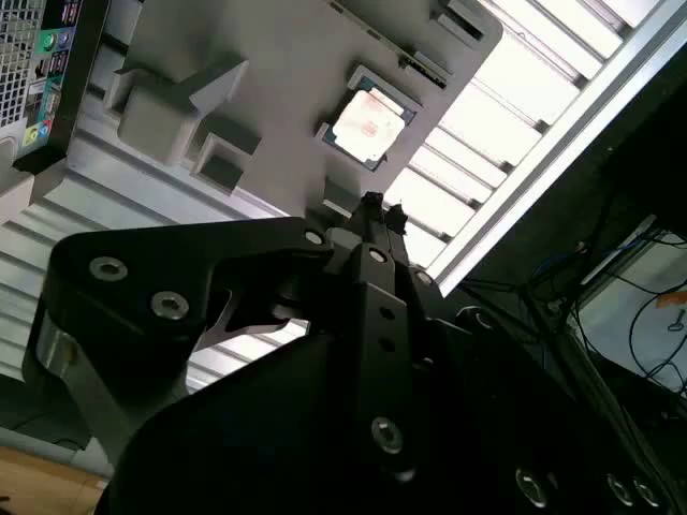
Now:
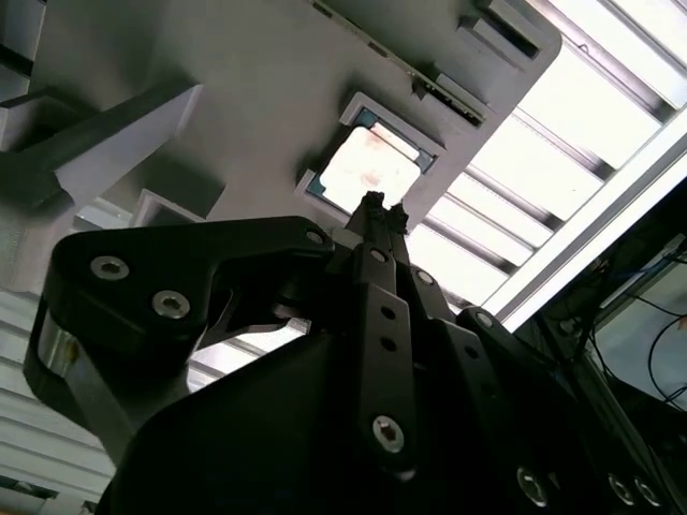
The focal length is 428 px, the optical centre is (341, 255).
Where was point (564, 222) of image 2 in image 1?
[514, 167]
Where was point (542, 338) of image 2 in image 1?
[529, 315]
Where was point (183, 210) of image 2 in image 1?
[237, 149]
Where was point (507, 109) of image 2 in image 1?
[466, 79]
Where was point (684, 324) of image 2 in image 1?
[661, 302]
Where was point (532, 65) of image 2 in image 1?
[480, 46]
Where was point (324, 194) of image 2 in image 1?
[336, 141]
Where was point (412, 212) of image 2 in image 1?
[400, 158]
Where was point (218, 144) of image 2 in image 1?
[258, 105]
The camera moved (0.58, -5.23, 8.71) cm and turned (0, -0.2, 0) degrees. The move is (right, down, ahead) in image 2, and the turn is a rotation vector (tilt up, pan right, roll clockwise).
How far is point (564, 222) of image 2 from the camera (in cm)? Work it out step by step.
Match in image 1: (514, 167)
Lens distortion: small
Corrected for the turn = (514, 167) rotated by (0, 0.2, 0) degrees = (516, 167)
Disparity in y = 167 - 222 = -55 px
Pixels from centre = 167 - 255 = -88 px
Depth = (focal length * move down - pixels from centre * move ahead) / disparity = (428 * (-5.23) - (-88) * 8.71) / (-55) = (-2238.44 - (-766.48)) / (-55) = -1471.96 / (-55) = 26.8 cm
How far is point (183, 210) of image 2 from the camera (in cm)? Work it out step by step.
Match in image 1: (237, 149)
Lens distortion: small
Corrected for the turn = (237, 149) rotated by (0, 0.2, 0) degrees = (239, 149)
Disparity in y = 149 - 210 = -61 px
Pixels from centre = 149 - 255 = -106 px
Depth = (focal length * move down - pixels from centre * move ahead) / disparity = (428 * (-5.23) - (-106) * 8.71) / (-61) = (-2238.44 - (-923.26)) / (-61) = -1315.18 / (-61) = 21.6 cm
